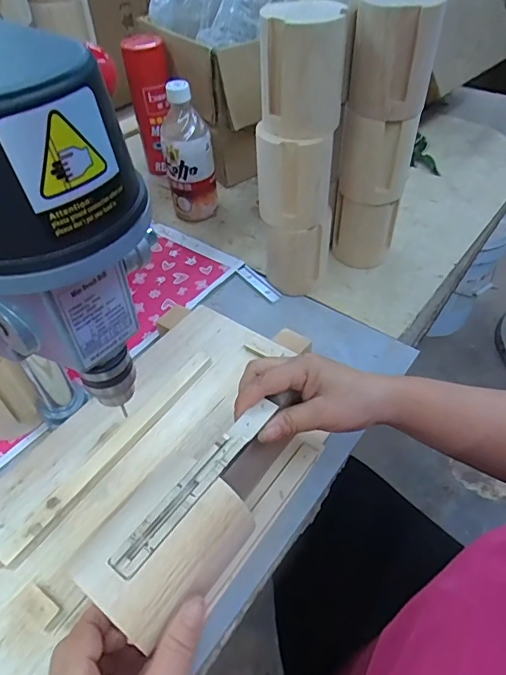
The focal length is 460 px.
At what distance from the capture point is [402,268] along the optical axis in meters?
0.614

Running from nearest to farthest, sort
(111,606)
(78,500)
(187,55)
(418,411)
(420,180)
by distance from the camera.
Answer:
(111,606)
(418,411)
(78,500)
(187,55)
(420,180)

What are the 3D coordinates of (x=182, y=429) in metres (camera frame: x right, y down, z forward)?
(-0.066, 0.086, 0.436)

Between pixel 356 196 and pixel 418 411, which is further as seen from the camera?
pixel 356 196

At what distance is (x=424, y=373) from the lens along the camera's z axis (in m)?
1.292

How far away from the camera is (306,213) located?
508 millimetres

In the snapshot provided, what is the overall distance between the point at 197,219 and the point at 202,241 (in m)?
0.047

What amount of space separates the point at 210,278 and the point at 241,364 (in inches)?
7.26

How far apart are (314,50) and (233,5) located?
1.187 feet

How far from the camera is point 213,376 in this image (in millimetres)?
474

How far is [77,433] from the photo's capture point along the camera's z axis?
0.440 m

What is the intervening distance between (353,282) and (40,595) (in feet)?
1.538

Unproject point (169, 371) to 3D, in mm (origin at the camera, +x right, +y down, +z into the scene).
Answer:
(-87, 35, 483)

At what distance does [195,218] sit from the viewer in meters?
0.702

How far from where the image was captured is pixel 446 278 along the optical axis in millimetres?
611

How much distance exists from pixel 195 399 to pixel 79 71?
327 mm

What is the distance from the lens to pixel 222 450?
0.322m

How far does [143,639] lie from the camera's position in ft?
0.860

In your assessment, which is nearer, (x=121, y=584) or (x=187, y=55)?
(x=121, y=584)

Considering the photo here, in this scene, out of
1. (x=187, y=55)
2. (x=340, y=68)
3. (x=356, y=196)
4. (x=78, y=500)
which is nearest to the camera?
(x=78, y=500)

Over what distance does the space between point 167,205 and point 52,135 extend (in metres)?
0.592

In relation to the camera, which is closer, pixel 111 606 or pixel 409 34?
pixel 111 606

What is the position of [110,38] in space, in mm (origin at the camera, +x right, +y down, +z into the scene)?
(-285, -602, 932)
